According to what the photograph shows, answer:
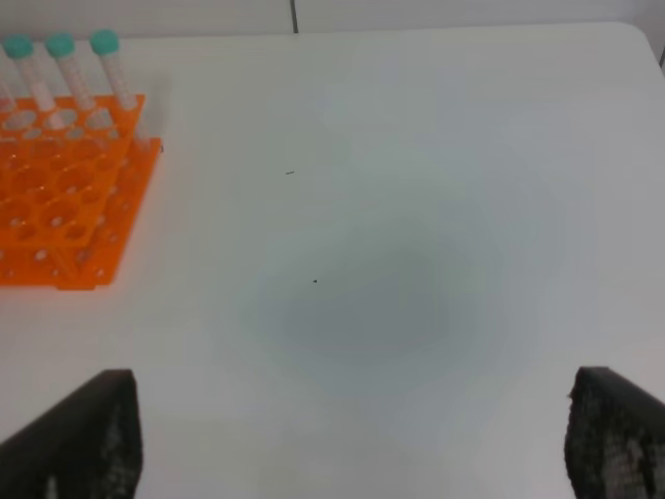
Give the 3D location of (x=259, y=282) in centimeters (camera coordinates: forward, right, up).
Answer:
(47.4, -5.7, -2.4)

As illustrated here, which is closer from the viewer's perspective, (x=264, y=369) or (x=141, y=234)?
(x=264, y=369)

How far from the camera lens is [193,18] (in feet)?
2.239

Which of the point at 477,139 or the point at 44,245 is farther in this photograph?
the point at 477,139

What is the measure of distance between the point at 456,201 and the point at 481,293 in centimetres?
9.4

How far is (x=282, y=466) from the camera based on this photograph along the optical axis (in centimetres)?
38.3

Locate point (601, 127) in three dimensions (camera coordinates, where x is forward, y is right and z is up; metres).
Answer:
(0.574, 0.239, 0.111)

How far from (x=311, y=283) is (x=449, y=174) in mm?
162

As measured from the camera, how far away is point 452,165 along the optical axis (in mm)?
549

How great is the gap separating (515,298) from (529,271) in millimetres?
28

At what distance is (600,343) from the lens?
1.413ft

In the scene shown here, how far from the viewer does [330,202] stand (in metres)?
0.525

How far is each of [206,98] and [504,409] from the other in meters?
0.406

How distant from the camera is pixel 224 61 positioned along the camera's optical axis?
0.661 m

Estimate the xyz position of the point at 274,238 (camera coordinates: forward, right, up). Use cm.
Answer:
(50.2, -4.8, 0.9)

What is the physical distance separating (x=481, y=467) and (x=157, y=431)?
20.0 cm

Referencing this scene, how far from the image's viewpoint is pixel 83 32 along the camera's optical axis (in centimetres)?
70.3

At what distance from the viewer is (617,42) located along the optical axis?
2.164ft

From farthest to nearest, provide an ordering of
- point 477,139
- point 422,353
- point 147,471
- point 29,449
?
1. point 477,139
2. point 422,353
3. point 147,471
4. point 29,449

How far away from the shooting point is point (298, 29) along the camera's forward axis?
68.9 cm

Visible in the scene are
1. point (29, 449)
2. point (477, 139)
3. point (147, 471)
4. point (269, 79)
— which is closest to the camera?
point (29, 449)

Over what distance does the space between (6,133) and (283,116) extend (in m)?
0.235
